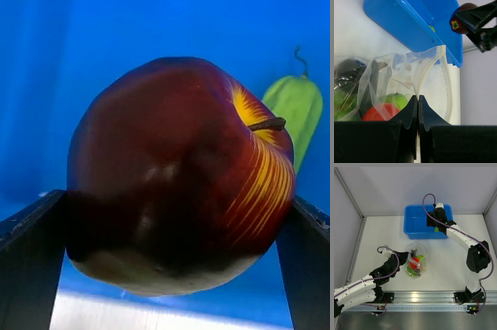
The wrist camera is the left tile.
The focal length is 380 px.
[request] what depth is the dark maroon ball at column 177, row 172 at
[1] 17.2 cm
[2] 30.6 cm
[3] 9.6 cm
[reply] 3
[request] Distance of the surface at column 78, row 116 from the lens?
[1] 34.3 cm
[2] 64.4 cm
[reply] 1
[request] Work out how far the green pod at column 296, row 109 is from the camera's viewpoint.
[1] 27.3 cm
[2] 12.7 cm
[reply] 1
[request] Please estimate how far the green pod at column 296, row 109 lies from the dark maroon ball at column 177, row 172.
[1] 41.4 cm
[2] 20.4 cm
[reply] 2
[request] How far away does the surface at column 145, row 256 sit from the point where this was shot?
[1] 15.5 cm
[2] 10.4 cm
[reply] 2
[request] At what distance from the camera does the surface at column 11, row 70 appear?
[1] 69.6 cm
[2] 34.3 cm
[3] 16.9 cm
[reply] 2
